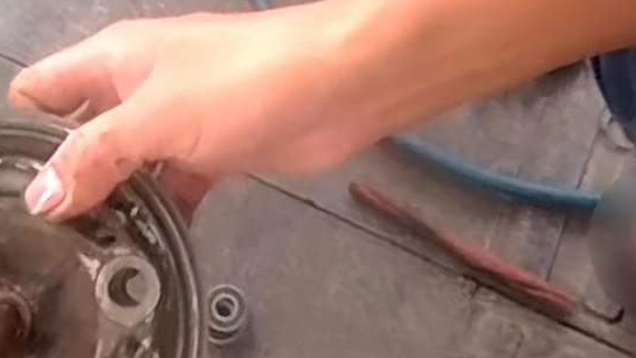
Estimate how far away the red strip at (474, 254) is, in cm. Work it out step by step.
Opposite edges: (350, 191), (575, 314)
Real size ≈ 20.5 cm
Size in the image = √((575 - 350)² + (314 - 191)²) = 256 px
Focal length ≈ 860 px
Distance from the camera = focal length · real size / size in the image = 860 · 20.5 / 256 = 68.9 cm
